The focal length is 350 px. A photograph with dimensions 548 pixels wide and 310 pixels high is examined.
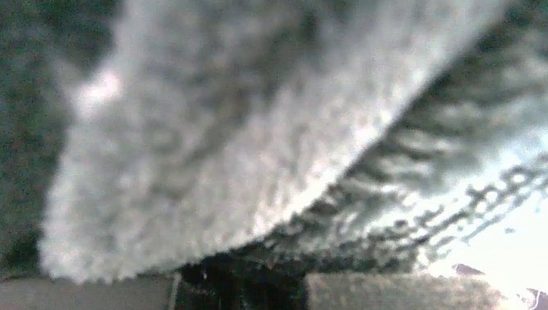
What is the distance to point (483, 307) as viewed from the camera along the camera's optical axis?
0.03 metres

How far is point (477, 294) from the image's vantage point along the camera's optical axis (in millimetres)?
34

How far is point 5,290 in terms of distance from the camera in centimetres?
3.1

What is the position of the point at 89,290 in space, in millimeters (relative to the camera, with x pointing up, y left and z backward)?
(-14, 18, -33)

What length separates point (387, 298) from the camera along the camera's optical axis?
0.108ft

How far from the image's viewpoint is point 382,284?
0.110 feet

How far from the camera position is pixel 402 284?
3.4cm

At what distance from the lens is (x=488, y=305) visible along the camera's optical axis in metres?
0.03

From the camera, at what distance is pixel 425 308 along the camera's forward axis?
0.106ft

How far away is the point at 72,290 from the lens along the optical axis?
0.107 ft
